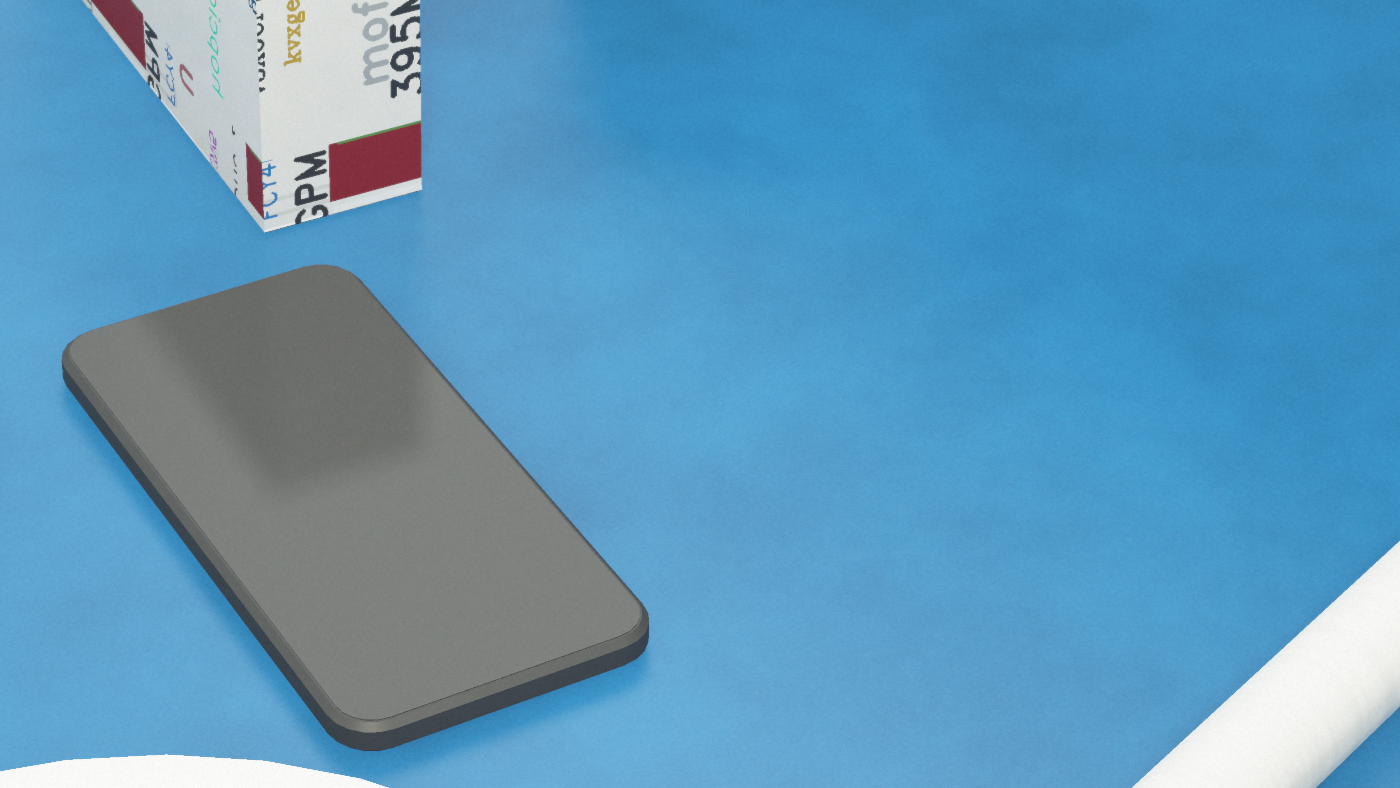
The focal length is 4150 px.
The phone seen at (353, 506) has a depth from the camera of 90.0 centimetres.
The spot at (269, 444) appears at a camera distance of 91.7 centimetres.
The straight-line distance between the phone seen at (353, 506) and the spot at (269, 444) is 2.9 centimetres.
